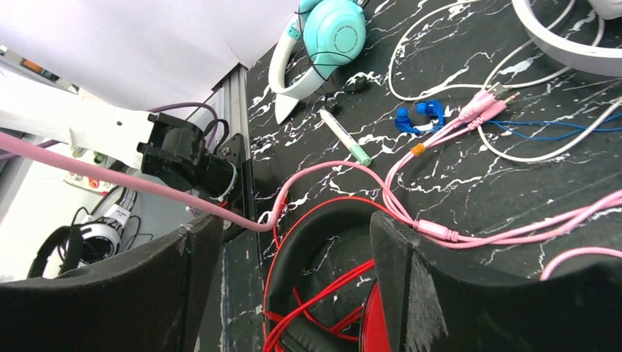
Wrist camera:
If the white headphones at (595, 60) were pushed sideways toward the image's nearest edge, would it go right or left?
right
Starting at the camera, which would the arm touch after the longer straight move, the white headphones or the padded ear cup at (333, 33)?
the padded ear cup
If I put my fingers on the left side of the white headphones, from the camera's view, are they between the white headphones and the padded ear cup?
yes
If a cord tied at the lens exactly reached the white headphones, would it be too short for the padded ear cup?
yes
